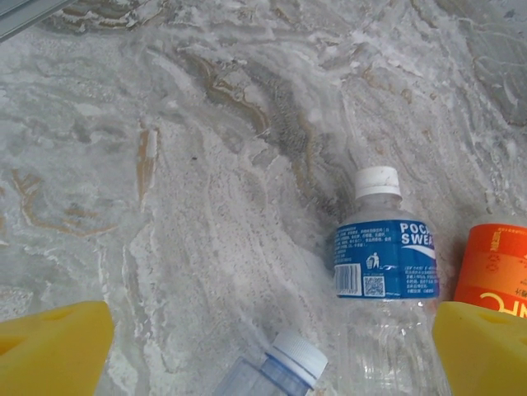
Which way should the blue-labelled bottle seen at (387, 284) slide to reach the nearer side edge of the photo, right or left?
Right.
To crop the white cap seen at (291, 350) out of this picture while leaving the blue-labelled bottle seen at (387, 284) in, which edge, right or left, should the crop come from?
Left.
